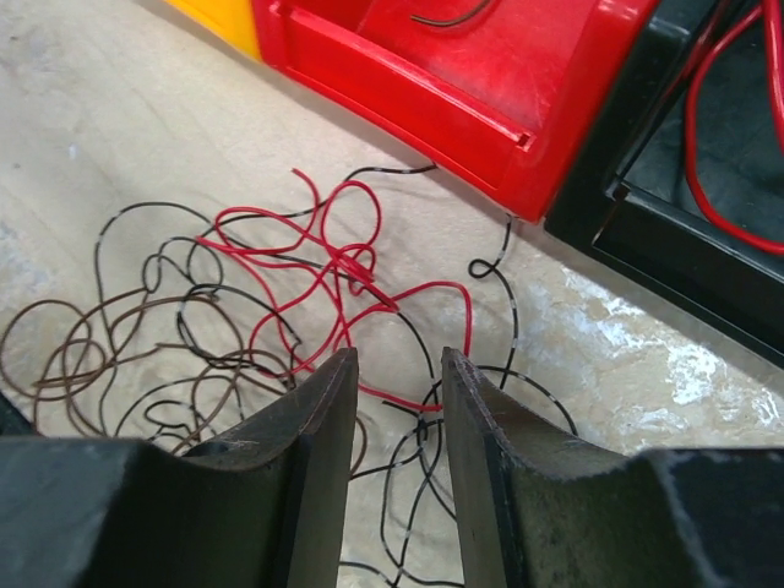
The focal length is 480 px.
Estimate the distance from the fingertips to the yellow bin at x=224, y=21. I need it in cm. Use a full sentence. From the end effector fingertips to the yellow bin it is 14.1 centimeters.
